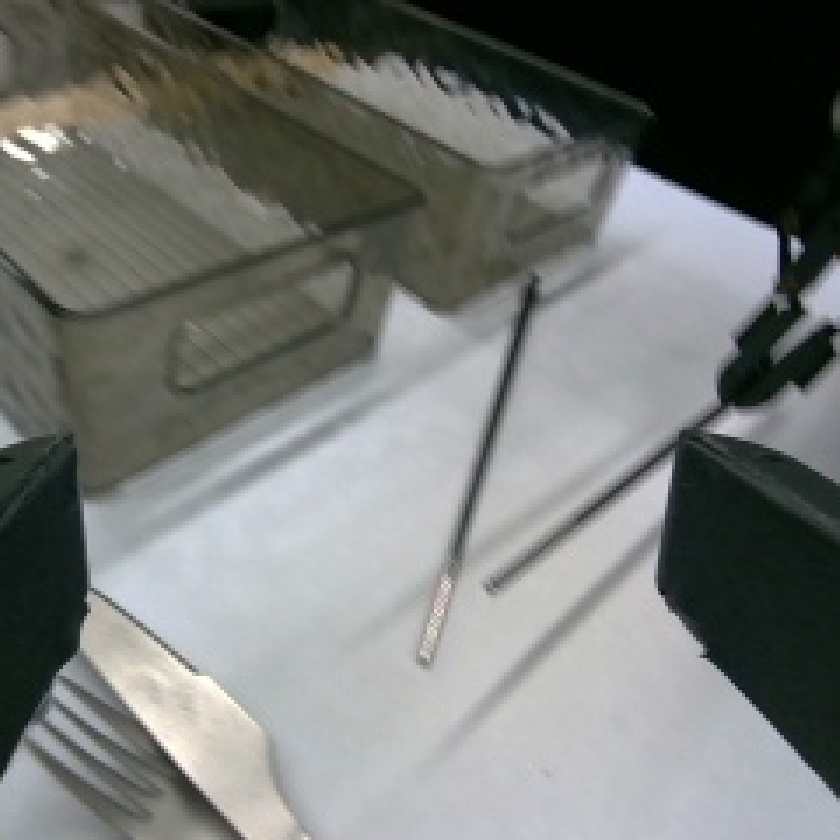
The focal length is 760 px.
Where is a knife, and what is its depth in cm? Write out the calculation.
Position in the image: (204, 726)
Opposite edges: (165, 747), (226, 690)
Apparent span = sqrt((226 - 165)^2 + (747 - 690)^2) = 83 px
Physical span ≈ 2.0 cm
Depth = focal length * physical span / apparent span = 760 * 2.0 / 83 = 18.3 cm
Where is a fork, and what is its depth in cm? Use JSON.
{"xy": [89, 743], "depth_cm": 19.4}
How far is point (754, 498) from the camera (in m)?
0.081
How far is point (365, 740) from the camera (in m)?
0.208
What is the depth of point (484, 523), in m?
0.273
